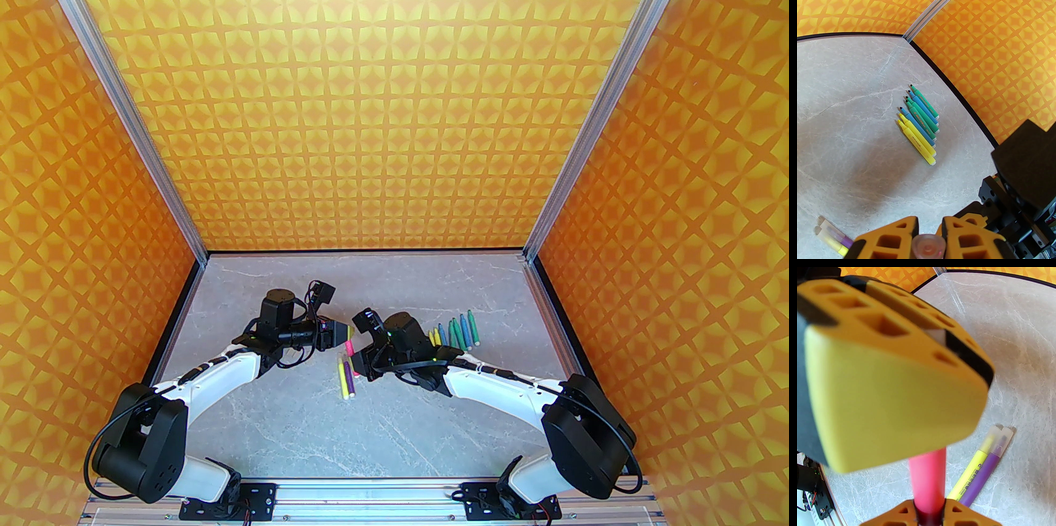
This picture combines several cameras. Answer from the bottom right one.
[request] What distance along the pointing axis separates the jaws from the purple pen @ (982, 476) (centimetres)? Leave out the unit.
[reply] 8
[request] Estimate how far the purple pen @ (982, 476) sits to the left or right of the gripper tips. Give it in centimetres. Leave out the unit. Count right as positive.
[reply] +6
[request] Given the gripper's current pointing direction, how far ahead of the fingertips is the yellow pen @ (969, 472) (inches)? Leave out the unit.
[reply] 4
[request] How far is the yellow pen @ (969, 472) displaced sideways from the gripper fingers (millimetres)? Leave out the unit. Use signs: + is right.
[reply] +50
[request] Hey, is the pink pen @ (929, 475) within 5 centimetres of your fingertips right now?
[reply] yes
